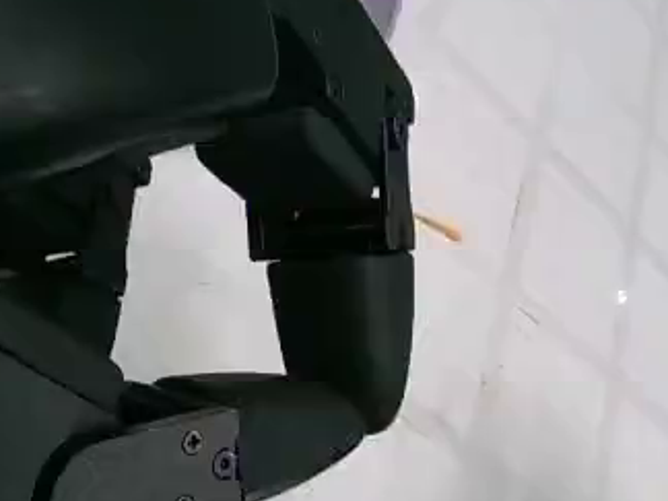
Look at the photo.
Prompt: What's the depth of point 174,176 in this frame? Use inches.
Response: 11.5in.

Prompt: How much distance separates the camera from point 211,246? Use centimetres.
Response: Approximately 29.5cm.

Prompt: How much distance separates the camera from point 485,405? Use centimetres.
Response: It's 36.5cm away.

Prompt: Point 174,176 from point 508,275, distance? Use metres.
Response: ~0.180m

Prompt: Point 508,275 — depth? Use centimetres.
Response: Looks like 39.8cm.

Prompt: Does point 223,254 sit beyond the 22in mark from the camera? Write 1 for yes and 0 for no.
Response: 0

